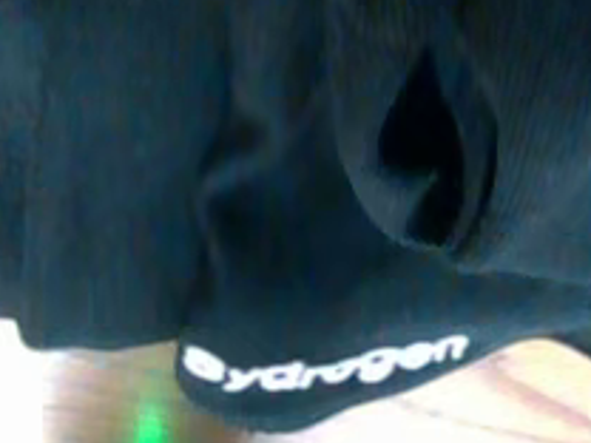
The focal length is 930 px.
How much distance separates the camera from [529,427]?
0.262m

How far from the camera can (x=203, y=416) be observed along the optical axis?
24.7 centimetres

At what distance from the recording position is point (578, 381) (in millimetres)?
241

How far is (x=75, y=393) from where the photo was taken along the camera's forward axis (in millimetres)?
235

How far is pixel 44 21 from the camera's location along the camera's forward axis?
0.402 ft

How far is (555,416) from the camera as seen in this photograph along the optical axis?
0.256 metres
